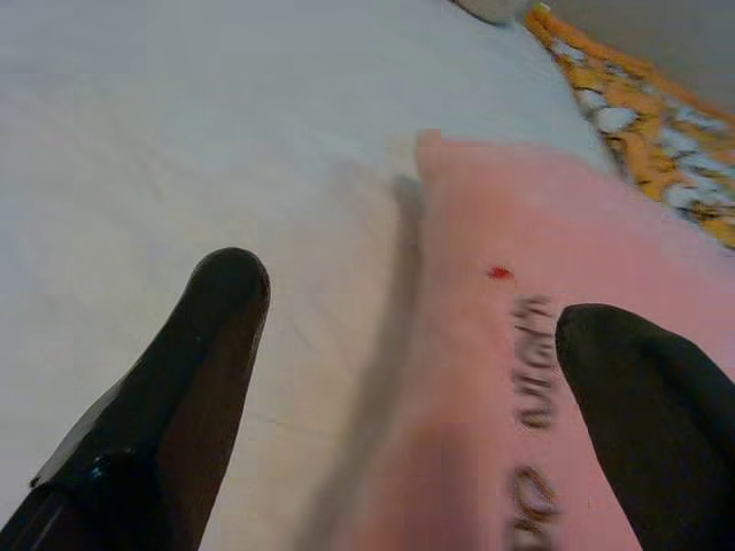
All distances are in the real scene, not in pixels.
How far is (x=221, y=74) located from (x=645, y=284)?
38.2 cm

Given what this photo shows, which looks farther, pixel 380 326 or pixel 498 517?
pixel 380 326

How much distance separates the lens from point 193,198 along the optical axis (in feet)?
1.032

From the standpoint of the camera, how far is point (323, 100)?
0.466 m

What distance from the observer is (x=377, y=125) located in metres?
0.477

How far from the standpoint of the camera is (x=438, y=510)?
0.151 m

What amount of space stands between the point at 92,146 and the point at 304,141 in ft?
0.541

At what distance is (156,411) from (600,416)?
7.6 cm

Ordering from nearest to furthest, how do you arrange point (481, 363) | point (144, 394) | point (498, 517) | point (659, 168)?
point (144, 394)
point (498, 517)
point (481, 363)
point (659, 168)

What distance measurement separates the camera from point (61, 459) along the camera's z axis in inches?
2.28

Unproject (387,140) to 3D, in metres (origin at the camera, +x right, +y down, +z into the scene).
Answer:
(0.016, -0.134, 0.465)

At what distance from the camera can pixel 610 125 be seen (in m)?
0.754

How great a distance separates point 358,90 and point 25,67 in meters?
0.297

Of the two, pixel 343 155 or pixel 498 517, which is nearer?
pixel 498 517

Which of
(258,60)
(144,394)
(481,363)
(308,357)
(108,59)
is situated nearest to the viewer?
(144,394)

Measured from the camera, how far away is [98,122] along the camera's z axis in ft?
1.054

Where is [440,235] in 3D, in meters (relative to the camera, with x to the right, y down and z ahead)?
(0.038, -0.023, 0.264)

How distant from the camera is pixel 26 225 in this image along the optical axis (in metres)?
0.252

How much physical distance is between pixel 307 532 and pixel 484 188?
0.662 ft

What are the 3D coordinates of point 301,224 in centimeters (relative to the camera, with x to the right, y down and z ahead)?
(-5.1, -3.8, 34.2)

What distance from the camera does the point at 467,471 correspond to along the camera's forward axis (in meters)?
0.154

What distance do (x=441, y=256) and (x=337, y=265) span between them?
0.334ft

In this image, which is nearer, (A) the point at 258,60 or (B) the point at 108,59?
(B) the point at 108,59
